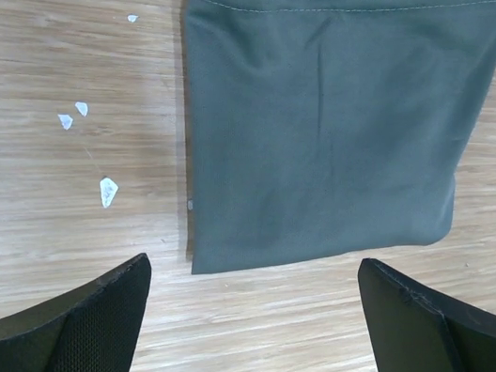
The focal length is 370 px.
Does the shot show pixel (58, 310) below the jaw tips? Yes.
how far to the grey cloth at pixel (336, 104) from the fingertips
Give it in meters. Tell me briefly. My estimate: 0.126 metres.
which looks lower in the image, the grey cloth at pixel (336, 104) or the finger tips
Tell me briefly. The finger tips are lower in the image.
